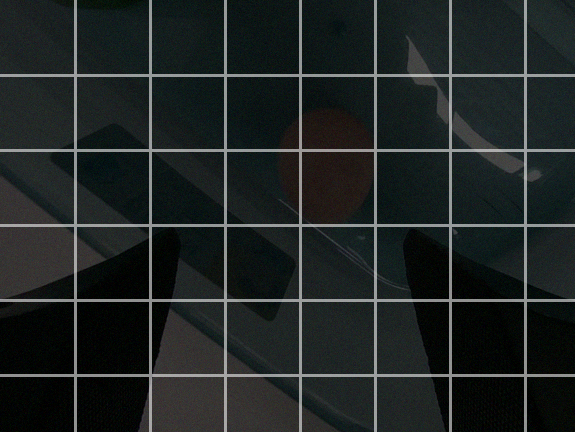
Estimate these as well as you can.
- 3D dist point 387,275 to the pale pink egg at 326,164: 0.090 m
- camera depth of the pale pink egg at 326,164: 0.172 m
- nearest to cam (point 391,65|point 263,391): point 391,65
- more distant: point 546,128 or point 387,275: point 387,275
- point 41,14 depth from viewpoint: 0.200 m
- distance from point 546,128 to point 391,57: 0.081 m
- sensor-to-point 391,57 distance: 0.176 m
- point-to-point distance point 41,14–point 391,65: 0.187 m
